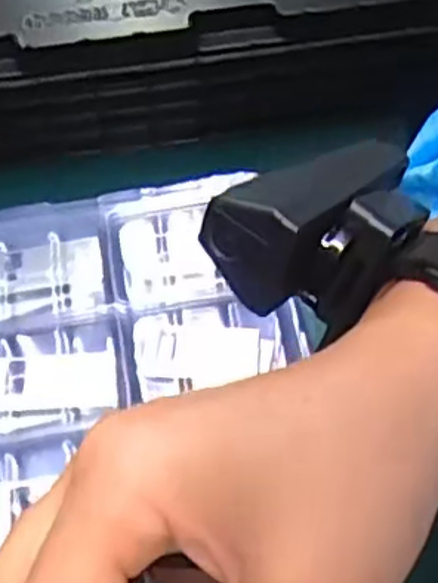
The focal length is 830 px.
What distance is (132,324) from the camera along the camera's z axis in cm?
32.5

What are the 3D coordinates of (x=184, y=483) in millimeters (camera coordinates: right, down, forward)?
(-7, 39, 168)

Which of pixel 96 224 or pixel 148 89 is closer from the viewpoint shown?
pixel 96 224

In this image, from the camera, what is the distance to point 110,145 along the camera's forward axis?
524 mm

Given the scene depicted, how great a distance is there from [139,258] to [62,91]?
0.542 feet

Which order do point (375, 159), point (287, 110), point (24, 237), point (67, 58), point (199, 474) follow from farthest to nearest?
point (287, 110)
point (67, 58)
point (24, 237)
point (375, 159)
point (199, 474)

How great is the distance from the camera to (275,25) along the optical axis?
0.460 meters

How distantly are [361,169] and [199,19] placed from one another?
0.811ft

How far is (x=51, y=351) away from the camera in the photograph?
323mm

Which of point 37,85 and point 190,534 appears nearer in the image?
point 190,534

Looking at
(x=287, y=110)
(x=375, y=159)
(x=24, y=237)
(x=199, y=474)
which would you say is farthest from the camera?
(x=287, y=110)

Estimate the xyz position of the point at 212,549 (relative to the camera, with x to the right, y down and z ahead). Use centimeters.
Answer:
(-0.1, 5.3, 17.0)

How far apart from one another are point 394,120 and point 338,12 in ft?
0.319

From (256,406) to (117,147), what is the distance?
1.221ft

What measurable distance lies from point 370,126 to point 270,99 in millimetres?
75

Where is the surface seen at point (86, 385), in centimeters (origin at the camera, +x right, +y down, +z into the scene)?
(-4.9, 3.5, 31.4)

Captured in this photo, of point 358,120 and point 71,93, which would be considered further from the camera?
point 358,120

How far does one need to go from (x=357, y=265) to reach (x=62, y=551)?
10.6cm

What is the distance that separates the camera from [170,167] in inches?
21.77

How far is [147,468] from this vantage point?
0.170 metres

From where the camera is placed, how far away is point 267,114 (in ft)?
1.678

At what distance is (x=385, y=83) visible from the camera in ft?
1.619

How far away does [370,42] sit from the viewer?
0.467 m
